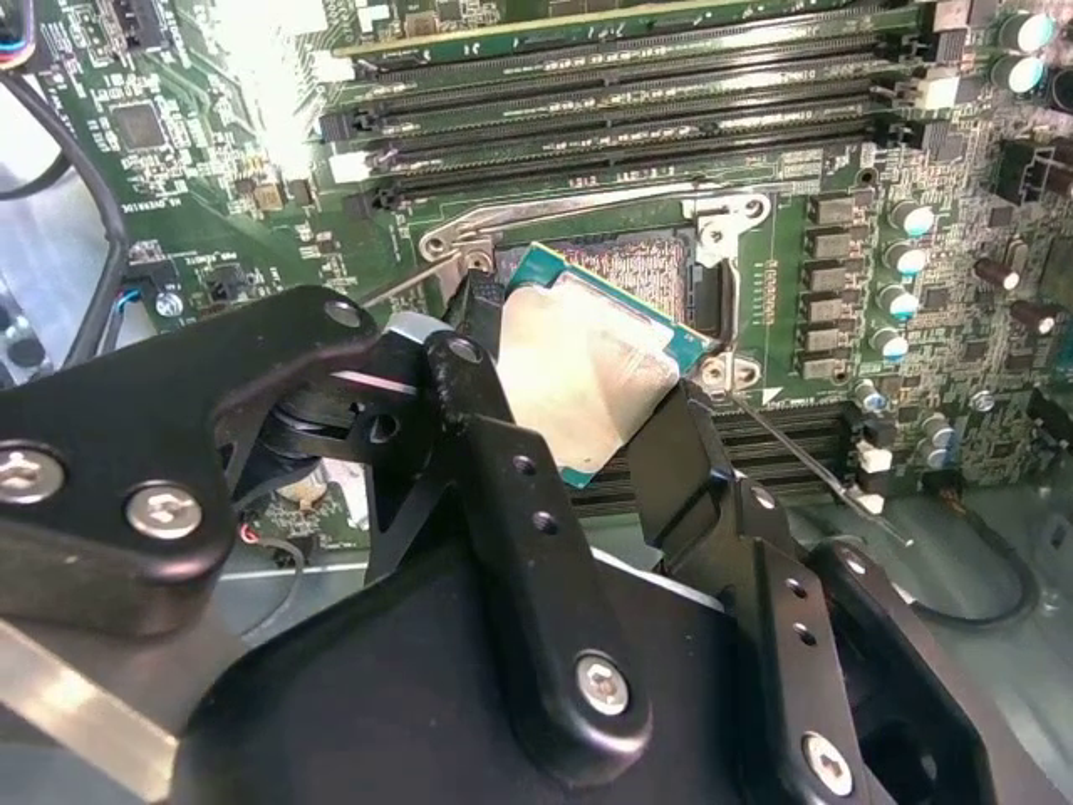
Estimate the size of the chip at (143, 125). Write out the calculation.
Actual size ≈ 1.2 cm
Edge pixels: (117, 131), (158, 123)
Apparent size = sqrt((158 - 117)^2 + (131 - 123)^2) = 42 px
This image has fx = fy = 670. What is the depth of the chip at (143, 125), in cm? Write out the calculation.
Depth = focal length * actual size / apparent size = 670 * 1.2 / 42 = 19.1 cm
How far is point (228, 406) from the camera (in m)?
0.08
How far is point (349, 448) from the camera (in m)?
0.10
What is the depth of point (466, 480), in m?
0.08
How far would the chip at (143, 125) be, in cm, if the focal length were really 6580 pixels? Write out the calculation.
Depth = focal length * actual size / apparent size = 6580 * 1.2 / 42 = 188.0 cm
